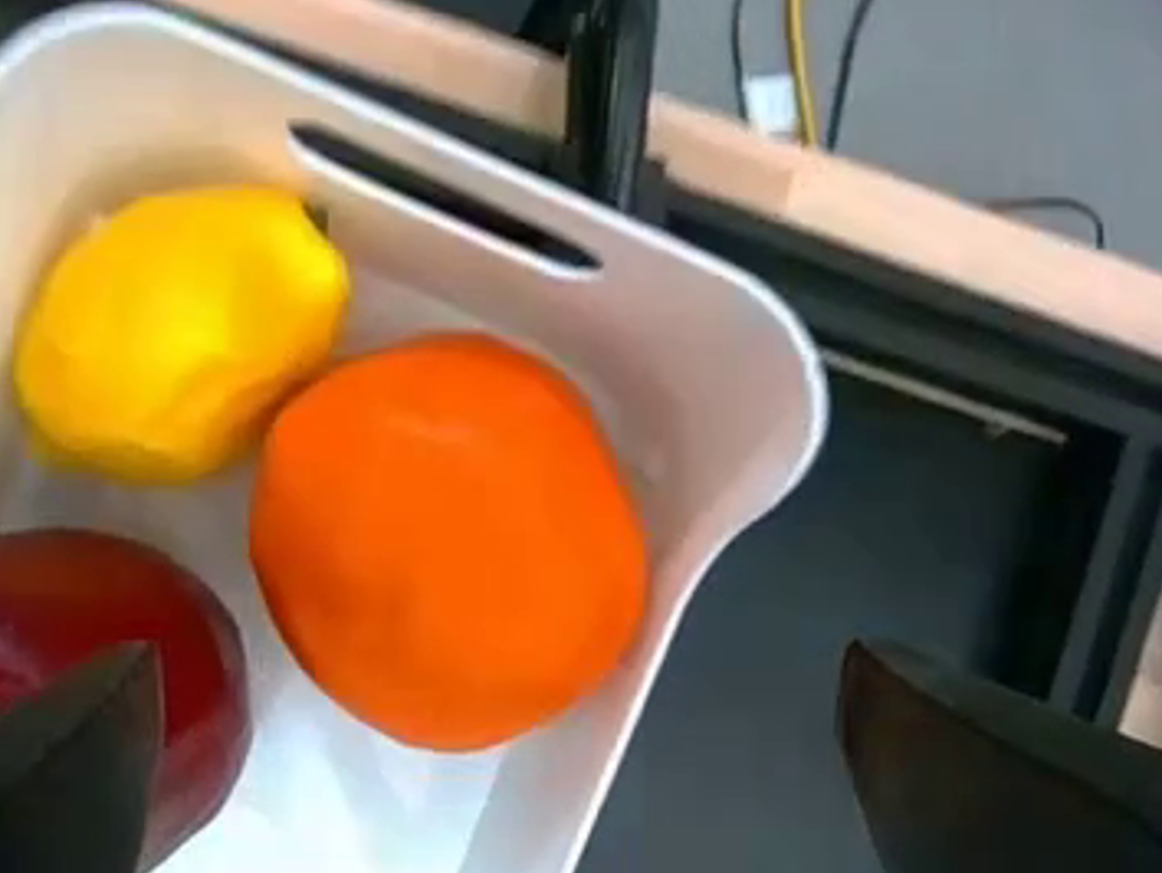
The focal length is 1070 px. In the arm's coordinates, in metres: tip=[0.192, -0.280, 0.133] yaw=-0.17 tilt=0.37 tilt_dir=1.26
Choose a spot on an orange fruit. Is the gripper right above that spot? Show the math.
Orange fruit: pixel (451, 543)
Going straight down, the gripper lands at: (467, 636)
Error right in the picture ≈ -0.003 m
Error up in the picture ≈ 0.016 m
Picture right, in the arm's axes = (cos(yaw), sin(yaw)) = (cos(-0.17), sin(-0.17)) = (0.986, -0.169)
Picture up, in the arm's axes = (-sin(yaw), cos(yaw)) = (0.169, 0.986)
Move = error right × picture right + error up × picture up = -0.003 × (0.986, -0.169) + 0.016 × (0.169, 0.986) = (0.000, 0.016) m
Target = tip + move = (0.192, -0.280) + (0.000, 0.016) = (0.192, -0.264) m
Distance to move = √(0.000² + 0.016²) = 0.016 m
Lined up (within 0.02 m)? 0.016 < 0.02, so yes
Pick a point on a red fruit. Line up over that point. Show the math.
Red fruit: pixel (41, 608)
Going straight down, the gripper lands at: (467, 636)
Error right in the picture ≈ -0.066 m
Error up in the picture ≈ 0.006 m
Picture right, in the arm's axes = (cos(yaw), sin(yaw)) = (cos(-0.17), sin(-0.17)) = (0.986, -0.169)
Picture up, in the arm's axes = (-sin(yaw), cos(yaw)) = (0.169, 0.986)
Move = error right × picture right + error up × picture up = -0.066 × (0.986, -0.169) + 0.006 × (0.169, 0.986) = (-0.064, 0.017) m
Target = tip + move = (0.192, -0.280) + (-0.064, 0.017) = (0.128, -0.263) m
Distance to move = √((-0.064)² + 0.017²) = 0.066 m
Lined up before the move (within 0.02 m)? 0.066 ≥ 0.02, so no
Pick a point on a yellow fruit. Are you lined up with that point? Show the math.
Yellow fruit: pixel (178, 329)
Going straight down, the gripper lands at: (467, 636)
Error right in the picture ≈ -0.050 m
Error up in the picture ≈ 0.052 m
Picture right, in the arm's axes = (cos(yaw), sin(yaw)) = (cos(-0.17), sin(-0.17)) = (0.986, -0.169)
Picture up, in the arm's axes = (-sin(yaw), cos(yaw)) = (0.169, 0.986)
Move = error right × picture right + error up × picture up = -0.050 × (0.986, -0.169) + 0.052 × (0.169, 0.986) = (-0.041, 0.060) m
Target = tip + move = (0.192, -0.280) + (-0.041, 0.060) = (0.151, -0.220) m
Distance to move = √((-0.041)² + 0.060²) = 0.073 m
Lined up (within 0.02 m)? 0.073 ≥ 0.02, so no
